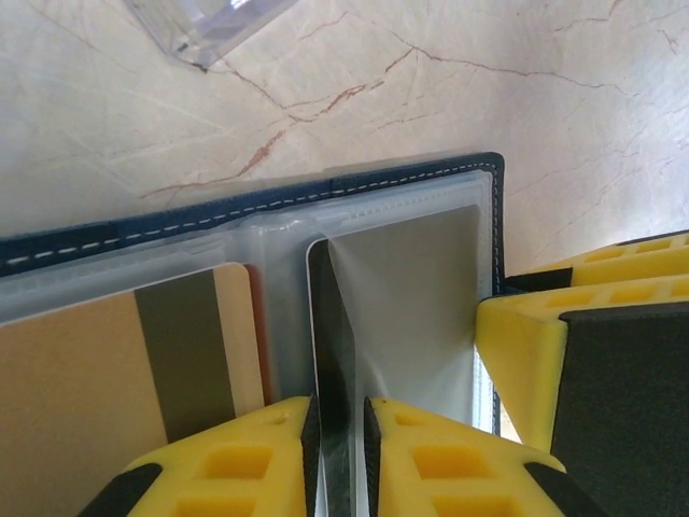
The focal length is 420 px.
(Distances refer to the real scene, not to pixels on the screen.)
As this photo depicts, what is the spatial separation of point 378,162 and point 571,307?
0.053 m

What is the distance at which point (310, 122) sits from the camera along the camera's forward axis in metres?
0.087

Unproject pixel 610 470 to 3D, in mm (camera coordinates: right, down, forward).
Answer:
(54, 42, 83)

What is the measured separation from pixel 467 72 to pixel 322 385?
86 mm

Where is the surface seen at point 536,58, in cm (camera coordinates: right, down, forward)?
(5.8, -5.9, 12.3)

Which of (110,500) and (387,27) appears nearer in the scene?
(110,500)

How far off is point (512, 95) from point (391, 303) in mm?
71

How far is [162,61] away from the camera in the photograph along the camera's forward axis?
6.9 cm

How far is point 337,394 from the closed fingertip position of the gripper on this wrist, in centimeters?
0.6

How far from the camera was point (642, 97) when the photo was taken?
0.539ft

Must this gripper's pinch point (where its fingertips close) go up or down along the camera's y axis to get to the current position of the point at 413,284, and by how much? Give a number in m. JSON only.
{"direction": "up", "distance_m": 0.029}

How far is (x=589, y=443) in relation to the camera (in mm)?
85

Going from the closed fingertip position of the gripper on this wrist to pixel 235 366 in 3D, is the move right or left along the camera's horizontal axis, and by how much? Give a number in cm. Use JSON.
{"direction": "left", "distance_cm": 2.0}

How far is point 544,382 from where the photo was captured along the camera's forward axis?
0.088 metres

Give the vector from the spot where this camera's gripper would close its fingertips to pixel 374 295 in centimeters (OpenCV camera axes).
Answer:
(0.8, -2.7, 0.6)

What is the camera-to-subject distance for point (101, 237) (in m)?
0.068

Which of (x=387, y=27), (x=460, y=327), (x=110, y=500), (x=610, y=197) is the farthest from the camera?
(x=610, y=197)

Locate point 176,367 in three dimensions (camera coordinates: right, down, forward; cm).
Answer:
(-2.8, 1.9, 7.3)

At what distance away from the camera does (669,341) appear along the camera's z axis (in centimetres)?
7.1

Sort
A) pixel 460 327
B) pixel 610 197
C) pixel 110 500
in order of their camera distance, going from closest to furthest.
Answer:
pixel 110 500 < pixel 460 327 < pixel 610 197

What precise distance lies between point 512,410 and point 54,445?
94 millimetres

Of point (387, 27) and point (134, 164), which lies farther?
point (387, 27)

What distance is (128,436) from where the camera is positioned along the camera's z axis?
70 mm

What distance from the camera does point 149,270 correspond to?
0.071 m

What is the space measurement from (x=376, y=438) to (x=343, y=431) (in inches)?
1.14

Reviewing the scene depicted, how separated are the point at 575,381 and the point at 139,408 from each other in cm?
8.2
